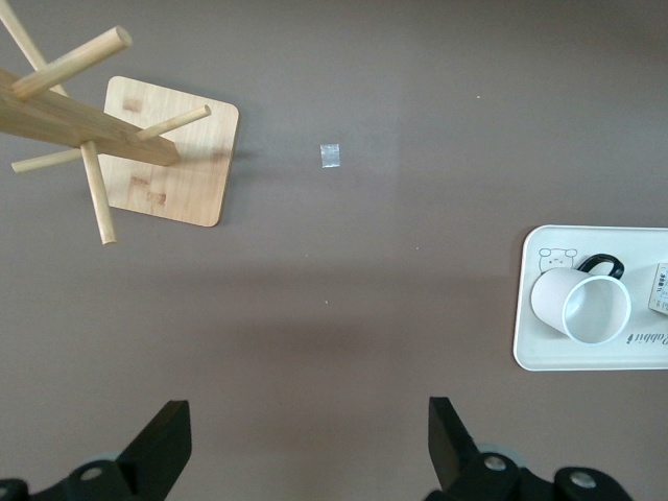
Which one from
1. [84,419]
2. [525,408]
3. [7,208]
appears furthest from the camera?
[525,408]

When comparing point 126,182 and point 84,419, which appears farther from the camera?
point 84,419

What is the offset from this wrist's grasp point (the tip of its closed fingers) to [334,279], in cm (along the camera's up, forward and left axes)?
(2.9, 39.6, -0.6)

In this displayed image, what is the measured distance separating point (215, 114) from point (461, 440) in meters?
0.491

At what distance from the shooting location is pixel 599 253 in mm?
593

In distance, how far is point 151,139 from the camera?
16.62 inches

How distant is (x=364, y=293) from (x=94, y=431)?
1.392 ft

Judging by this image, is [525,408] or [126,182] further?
[525,408]

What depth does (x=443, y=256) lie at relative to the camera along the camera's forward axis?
0.571 meters

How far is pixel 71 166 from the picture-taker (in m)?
0.508

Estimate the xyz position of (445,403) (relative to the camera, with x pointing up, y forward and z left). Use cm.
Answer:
(-5.3, 14.4, -3.9)

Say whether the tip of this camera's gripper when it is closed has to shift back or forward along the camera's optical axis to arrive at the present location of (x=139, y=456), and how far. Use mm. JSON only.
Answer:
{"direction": "back", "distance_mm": 51}

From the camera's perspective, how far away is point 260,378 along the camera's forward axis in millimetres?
571

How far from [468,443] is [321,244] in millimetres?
444

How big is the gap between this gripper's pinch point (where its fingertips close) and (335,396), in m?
0.444

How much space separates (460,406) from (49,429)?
0.586 meters

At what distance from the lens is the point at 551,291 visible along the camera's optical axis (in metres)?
0.546

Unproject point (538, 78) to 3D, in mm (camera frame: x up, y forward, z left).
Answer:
(240, 546, -273)

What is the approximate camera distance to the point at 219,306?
0.551 m

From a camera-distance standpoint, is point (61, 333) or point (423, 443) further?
point (423, 443)

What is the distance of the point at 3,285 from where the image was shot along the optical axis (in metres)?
0.521

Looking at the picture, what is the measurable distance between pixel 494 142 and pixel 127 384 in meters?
0.605

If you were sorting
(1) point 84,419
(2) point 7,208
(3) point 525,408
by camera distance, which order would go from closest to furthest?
(2) point 7,208, (1) point 84,419, (3) point 525,408

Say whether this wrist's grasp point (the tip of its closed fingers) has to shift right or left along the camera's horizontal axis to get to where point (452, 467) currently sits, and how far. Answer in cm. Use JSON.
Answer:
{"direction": "right", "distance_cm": 4.4}

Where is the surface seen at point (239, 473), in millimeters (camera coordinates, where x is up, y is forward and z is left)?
(-321, 589, 144)

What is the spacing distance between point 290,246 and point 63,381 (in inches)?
14.20

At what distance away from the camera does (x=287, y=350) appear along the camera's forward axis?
569 millimetres
